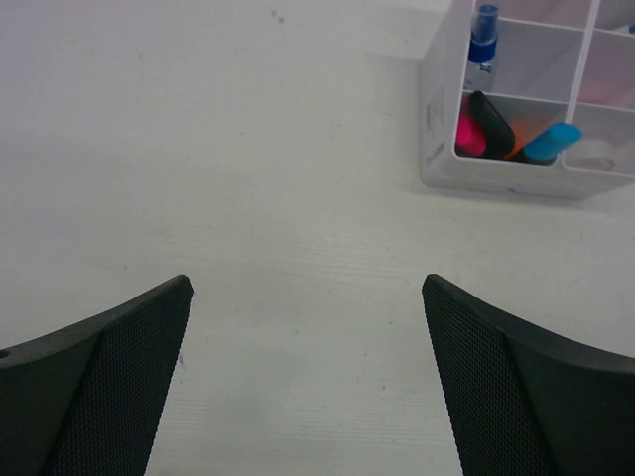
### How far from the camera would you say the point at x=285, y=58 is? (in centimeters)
38.8 cm

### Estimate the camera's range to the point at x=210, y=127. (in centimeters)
36.3 cm

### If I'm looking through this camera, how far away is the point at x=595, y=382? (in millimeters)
61 mm

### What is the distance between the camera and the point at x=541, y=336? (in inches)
3.4 in

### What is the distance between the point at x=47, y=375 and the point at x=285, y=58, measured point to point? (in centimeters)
37.9 cm

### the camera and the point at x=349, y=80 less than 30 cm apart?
nope

